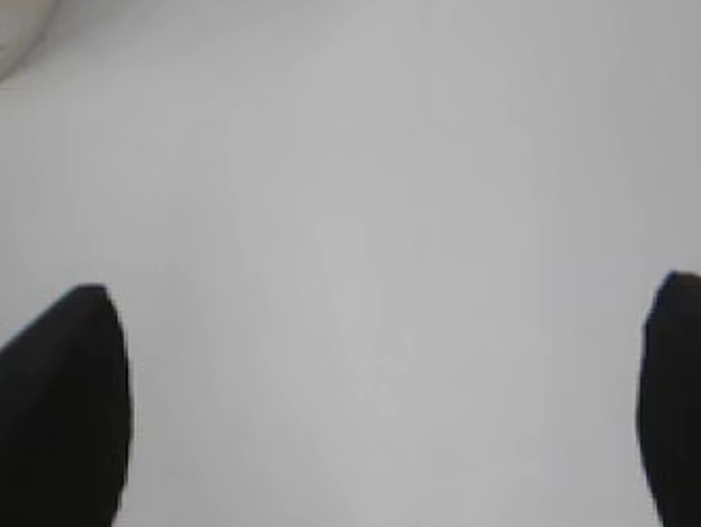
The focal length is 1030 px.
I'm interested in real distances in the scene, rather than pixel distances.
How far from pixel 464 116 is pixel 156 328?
0.402 ft

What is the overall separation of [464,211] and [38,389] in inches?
9.70

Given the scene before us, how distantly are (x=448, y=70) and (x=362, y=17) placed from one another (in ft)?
0.128

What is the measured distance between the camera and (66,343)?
0.342 ft

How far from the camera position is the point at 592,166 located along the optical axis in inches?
13.23

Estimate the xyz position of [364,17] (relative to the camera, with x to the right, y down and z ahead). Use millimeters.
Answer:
(5, -89, 367)

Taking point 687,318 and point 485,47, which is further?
point 485,47

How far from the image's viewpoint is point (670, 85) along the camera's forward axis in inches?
13.66

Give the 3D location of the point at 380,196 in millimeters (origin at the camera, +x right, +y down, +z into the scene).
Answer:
(10, -22, 337)

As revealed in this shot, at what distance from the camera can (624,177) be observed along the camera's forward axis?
0.334 metres

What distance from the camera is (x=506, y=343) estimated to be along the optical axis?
1.029ft

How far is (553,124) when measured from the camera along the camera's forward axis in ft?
1.126

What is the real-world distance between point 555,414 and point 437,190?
8.1 cm

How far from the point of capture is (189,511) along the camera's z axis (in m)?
0.301

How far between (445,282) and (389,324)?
2.2cm

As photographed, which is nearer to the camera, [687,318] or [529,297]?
[687,318]

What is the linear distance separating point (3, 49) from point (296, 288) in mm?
140

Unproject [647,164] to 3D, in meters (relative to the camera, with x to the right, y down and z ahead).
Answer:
(0.098, -0.032, 0.335)

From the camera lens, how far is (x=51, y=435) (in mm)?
99

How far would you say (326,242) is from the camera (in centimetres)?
33.3
